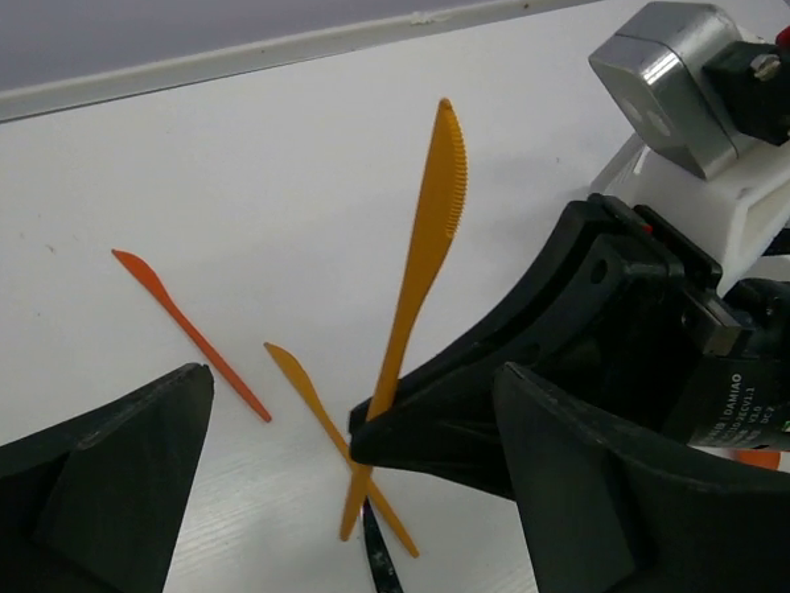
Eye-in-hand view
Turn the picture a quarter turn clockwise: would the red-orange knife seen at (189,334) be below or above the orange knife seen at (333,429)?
above

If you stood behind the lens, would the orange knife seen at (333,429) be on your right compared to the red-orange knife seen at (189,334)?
yes

